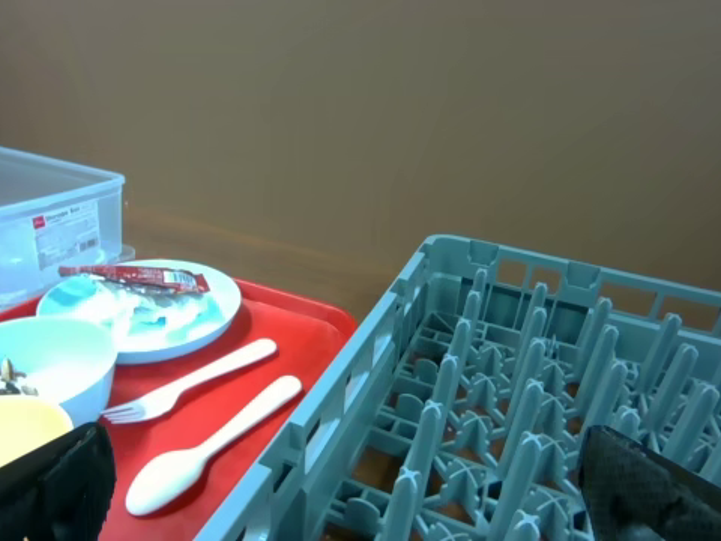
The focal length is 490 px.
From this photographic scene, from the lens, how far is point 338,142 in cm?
62.3

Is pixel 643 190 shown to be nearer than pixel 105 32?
Yes

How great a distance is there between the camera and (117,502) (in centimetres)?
28.8

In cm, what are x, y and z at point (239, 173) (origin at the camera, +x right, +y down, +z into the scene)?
(-17.3, -13.8, 69.0)

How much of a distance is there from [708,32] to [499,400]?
0.40 meters

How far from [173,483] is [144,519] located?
0.078 feet

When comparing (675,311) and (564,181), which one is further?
(564,181)

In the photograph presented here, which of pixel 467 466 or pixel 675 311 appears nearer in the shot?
pixel 467 466

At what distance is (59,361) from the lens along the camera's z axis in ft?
1.23

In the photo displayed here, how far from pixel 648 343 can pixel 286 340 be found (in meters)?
0.34

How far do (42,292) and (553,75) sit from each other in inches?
22.76

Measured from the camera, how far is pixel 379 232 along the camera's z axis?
0.65 metres

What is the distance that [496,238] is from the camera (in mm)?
597

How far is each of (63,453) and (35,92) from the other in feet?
2.96

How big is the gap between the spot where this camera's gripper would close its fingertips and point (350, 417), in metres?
0.21

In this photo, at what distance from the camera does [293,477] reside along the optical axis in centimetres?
23.4

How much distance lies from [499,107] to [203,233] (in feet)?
1.42

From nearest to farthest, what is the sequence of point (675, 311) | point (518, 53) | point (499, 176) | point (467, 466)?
point (467, 466) → point (675, 311) → point (518, 53) → point (499, 176)

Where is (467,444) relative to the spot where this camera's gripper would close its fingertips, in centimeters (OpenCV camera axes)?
(8.0, 9.0, 25.6)

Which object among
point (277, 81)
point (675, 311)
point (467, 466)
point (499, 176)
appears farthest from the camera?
point (277, 81)

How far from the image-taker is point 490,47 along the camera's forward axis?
0.53m

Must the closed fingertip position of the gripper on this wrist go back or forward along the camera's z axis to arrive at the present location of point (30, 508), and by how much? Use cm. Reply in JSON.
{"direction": "back", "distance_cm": 2.6}

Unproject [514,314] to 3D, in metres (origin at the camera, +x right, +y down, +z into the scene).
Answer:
(0.159, 0.046, 0.509)

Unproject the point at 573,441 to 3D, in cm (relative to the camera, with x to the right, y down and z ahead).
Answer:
(15.8, 12.7, 36.5)

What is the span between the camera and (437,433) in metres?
0.34

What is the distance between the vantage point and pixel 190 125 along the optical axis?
692 mm

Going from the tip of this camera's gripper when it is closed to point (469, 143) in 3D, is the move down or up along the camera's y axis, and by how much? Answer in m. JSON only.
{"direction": "up", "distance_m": 0.182}
